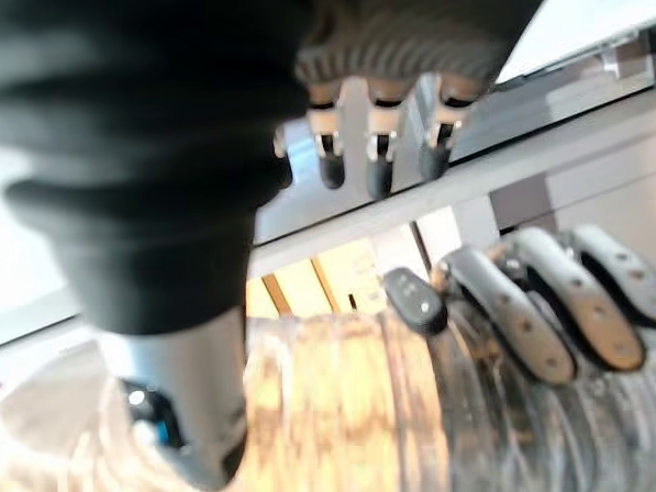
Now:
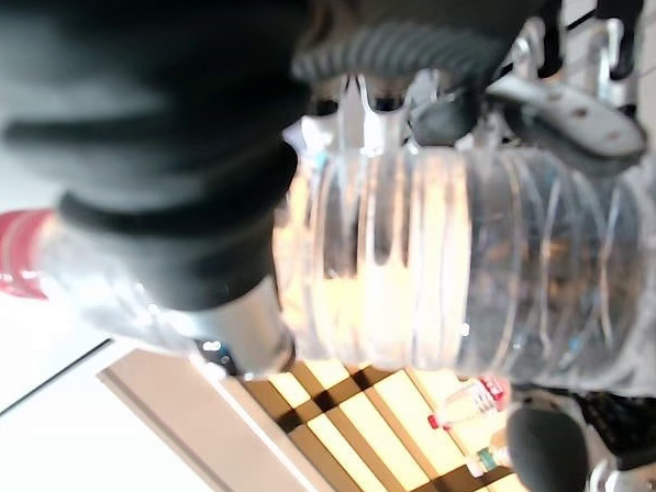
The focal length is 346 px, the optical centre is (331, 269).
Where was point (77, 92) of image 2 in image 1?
moved
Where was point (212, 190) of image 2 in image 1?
on the gripper
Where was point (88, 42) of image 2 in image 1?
on the gripper
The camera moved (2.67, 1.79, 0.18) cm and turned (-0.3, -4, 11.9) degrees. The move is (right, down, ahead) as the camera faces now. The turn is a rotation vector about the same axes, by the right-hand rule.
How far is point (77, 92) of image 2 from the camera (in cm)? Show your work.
Match in image 1: it moved, so can't triangulate
Depth ~ 4.5 cm
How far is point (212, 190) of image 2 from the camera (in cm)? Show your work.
Match in image 1: it moves with the camera, so can't triangulate
Depth ~ 5.9 cm
